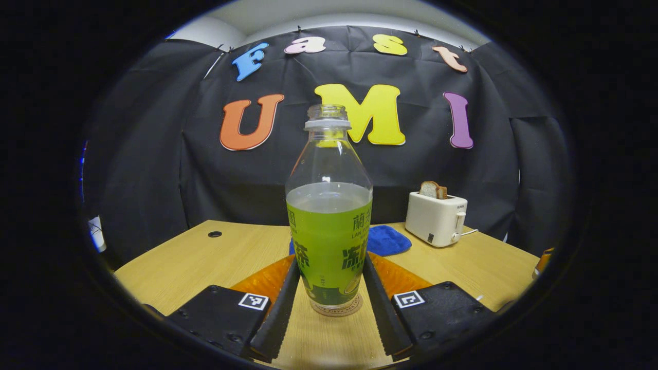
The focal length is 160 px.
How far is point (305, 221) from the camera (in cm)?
9.2
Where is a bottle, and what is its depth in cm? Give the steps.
Position in the image: (327, 184)
Edges: (287, 208), (371, 208)
Apparent size = 371 - 287 = 84 px
Physical size ≈ 5.1 cm
Depth = focal length × physical size / apparent size = 160 × 5.1 / 84 = 9.7 cm
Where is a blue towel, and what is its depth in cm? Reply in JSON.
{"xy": [389, 243], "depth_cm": 40.3}
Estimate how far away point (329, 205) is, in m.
0.087
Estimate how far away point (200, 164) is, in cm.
55.4
